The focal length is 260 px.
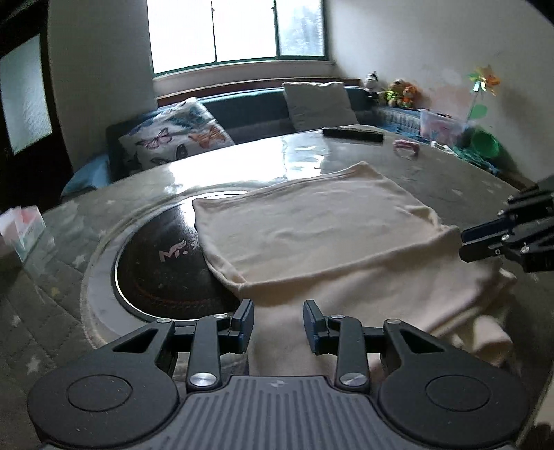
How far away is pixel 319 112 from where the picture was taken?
1.853 m

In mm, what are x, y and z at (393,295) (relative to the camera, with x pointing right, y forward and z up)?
(92, 191, -42)

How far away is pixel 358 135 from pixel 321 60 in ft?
8.876

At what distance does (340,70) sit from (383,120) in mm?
1017

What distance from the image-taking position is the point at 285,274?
0.777ft

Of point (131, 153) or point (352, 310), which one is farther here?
point (131, 153)

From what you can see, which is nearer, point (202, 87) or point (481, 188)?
point (481, 188)

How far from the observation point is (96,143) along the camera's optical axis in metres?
1.439

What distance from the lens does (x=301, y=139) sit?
0.598 meters

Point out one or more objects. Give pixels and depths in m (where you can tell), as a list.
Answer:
- dark glass cooktop (159, 263)
- pink hair tie (407, 145)
- cream garment (311, 228): 0.289 m
- dark remote (353, 133): 0.603 m
- round table (449, 187): 0.369 m

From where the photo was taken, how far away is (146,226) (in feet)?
1.081

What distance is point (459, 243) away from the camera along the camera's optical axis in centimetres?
21.8

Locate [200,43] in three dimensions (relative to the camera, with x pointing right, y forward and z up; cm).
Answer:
(-79.0, 193.2, 201.6)

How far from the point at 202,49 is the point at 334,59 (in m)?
1.535

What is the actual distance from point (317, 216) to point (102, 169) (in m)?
1.392

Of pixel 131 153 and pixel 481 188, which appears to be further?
pixel 131 153

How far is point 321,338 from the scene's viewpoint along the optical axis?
4.01 inches

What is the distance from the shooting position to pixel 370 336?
0.096 metres
